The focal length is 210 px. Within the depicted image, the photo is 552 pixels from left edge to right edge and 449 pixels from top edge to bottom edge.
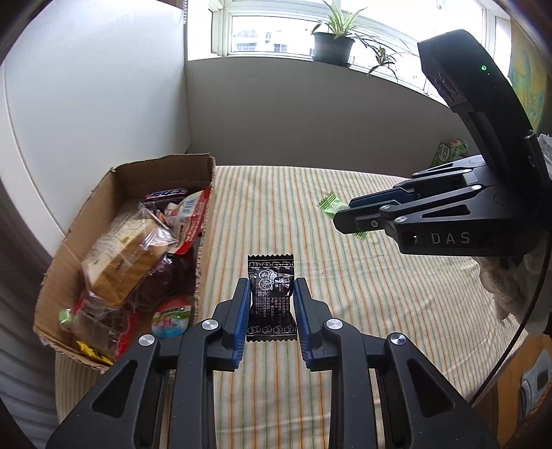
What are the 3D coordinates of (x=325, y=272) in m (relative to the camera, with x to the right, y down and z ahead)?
(0.058, 0.046, 0.221)

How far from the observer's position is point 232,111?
0.642 m

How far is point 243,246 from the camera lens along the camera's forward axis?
23.9 centimetres

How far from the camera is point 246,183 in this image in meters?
0.318

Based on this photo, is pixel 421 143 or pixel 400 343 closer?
pixel 400 343

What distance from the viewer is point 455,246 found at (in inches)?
2.84

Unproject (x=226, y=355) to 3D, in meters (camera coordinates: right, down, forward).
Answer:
(-0.017, 0.045, 0.066)

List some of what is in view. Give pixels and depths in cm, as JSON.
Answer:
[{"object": "black snack packet", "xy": [271, 297], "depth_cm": 11.3}]

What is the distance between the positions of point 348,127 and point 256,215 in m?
0.640

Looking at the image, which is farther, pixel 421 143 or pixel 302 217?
pixel 421 143

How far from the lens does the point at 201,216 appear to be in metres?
0.191

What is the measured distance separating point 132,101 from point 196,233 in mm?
347

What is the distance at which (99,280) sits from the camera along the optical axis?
11.6 centimetres

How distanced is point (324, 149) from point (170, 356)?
2.722ft

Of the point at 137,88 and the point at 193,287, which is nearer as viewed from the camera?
the point at 193,287

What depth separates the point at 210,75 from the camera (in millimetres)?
537

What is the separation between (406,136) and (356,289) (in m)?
0.836

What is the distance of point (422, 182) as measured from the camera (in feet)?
0.402
